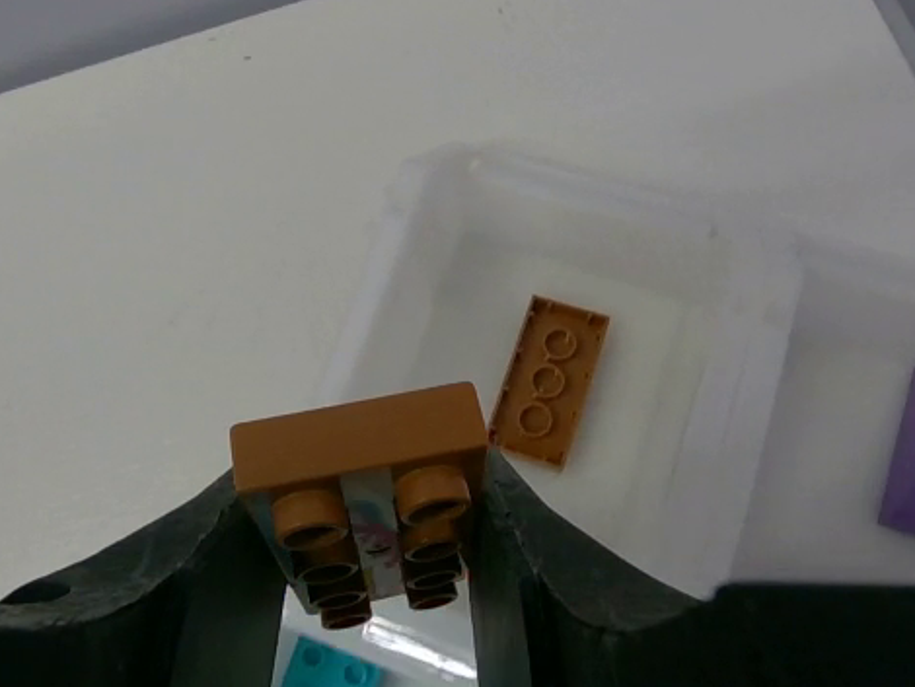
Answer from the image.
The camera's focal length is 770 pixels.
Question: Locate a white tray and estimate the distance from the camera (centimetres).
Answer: column 594, row 187, 29 cm

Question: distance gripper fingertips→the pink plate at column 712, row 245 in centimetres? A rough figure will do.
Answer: no pink plate visible

